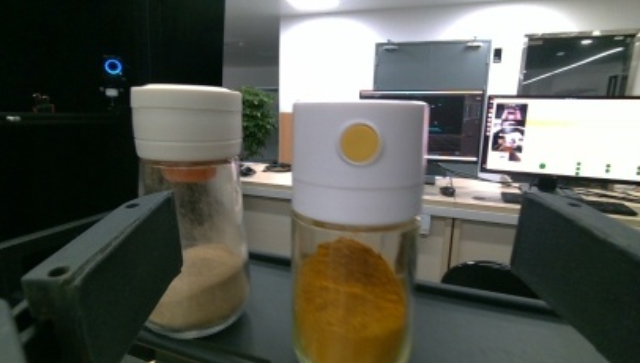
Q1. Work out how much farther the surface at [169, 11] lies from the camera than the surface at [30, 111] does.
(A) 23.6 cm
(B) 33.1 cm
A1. (B) 33.1 cm

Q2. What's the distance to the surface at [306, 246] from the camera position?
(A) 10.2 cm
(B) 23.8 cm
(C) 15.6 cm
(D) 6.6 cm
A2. (C) 15.6 cm

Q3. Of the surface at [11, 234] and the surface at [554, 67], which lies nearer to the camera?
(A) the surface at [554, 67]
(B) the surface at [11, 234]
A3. (B) the surface at [11, 234]

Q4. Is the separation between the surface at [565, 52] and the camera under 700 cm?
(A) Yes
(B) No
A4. (A) Yes

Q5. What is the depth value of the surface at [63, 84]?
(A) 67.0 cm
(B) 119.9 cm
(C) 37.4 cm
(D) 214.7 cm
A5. (B) 119.9 cm

